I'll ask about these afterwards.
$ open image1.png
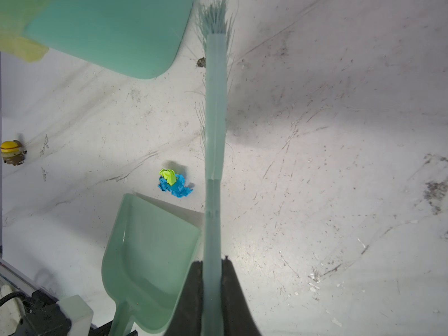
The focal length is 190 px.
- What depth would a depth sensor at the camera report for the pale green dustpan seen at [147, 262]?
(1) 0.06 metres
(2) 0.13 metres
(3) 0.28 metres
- 3
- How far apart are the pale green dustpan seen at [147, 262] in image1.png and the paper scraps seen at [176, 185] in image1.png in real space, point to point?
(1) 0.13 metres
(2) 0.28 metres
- 1
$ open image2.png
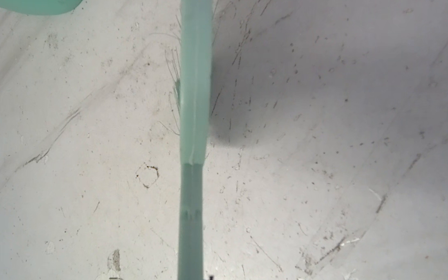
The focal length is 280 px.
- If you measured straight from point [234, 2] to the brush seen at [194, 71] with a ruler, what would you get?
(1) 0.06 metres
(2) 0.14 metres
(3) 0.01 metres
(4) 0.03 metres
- 2
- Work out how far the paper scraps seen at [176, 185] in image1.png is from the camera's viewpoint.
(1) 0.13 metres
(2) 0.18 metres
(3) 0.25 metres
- 3
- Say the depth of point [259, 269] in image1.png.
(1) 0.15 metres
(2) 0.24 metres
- 2
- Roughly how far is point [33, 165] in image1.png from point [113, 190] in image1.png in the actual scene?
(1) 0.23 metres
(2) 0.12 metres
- 1
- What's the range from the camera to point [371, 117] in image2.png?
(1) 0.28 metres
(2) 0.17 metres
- 2
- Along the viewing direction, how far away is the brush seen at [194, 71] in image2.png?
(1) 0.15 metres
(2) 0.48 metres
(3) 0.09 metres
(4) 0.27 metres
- 3
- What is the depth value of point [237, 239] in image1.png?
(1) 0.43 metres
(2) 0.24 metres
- 2
